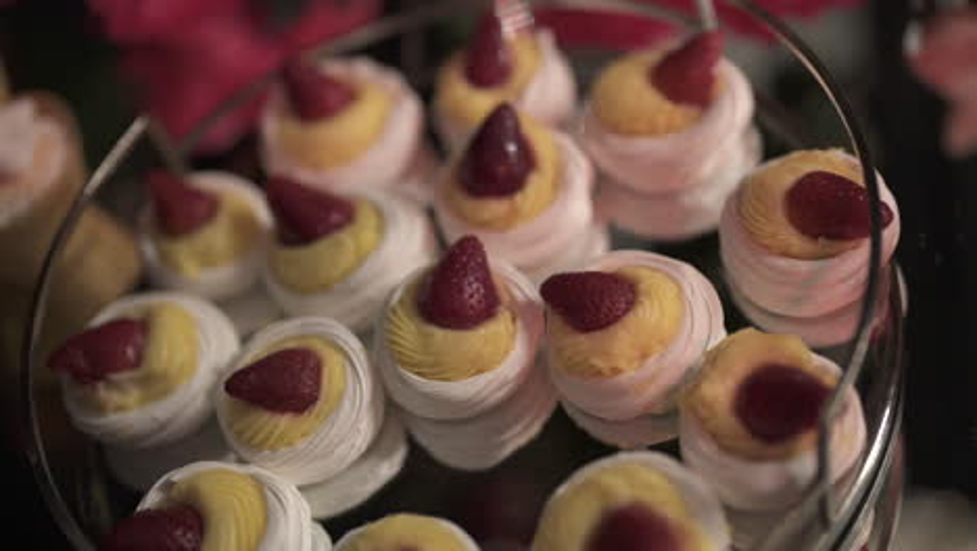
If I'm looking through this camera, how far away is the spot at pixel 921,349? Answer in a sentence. The spot at pixel 921,349 appears at a camera distance of 57.6 cm.
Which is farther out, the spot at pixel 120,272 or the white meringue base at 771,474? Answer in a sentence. Given the spot at pixel 120,272 and the white meringue base at 771,474, the farther one from the lens is the spot at pixel 120,272.
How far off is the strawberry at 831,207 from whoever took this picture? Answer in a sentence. The z-distance from the camera to the strawberry at 831,207 is 50.0 cm.
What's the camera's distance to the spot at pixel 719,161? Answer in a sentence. From where the picture was taken, the spot at pixel 719,161 is about 57.2 cm away.
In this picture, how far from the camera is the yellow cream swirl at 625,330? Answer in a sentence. Measured from the camera, the yellow cream swirl at 625,330 is 50.0 cm away.
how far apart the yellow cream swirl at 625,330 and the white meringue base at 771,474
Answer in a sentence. Measured point to point, the yellow cream swirl at 625,330 and the white meringue base at 771,474 are 6.4 cm apart.
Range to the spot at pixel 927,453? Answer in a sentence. The camera sees the spot at pixel 927,453 at a depth of 54.9 cm.
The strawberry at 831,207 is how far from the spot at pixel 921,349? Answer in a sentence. The distance from the spot at pixel 921,349 to the strawberry at 831,207 is 9.9 cm.
